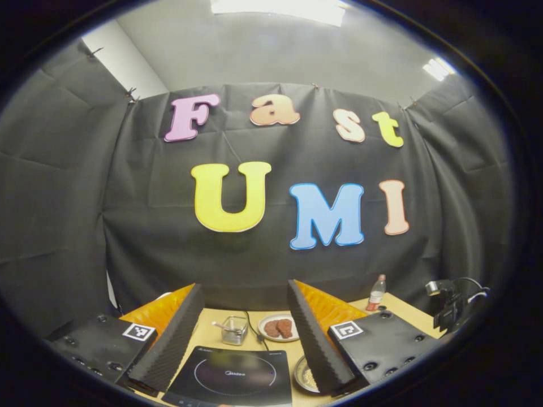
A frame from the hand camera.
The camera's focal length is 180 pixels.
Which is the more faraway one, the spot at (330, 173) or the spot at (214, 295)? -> The spot at (330, 173), it's more distant.
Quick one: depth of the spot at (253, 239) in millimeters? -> The camera is 796 millimetres from the spot at (253, 239).
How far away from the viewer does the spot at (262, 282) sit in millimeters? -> Depth: 772 millimetres.
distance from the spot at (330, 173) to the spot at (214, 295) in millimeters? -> roughly 896 millimetres
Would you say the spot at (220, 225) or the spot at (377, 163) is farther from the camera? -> That would be the spot at (377, 163).
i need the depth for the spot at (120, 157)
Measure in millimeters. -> About 760 millimetres from the camera.
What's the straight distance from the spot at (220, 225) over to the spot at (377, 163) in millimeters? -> Somewhere around 971 millimetres.
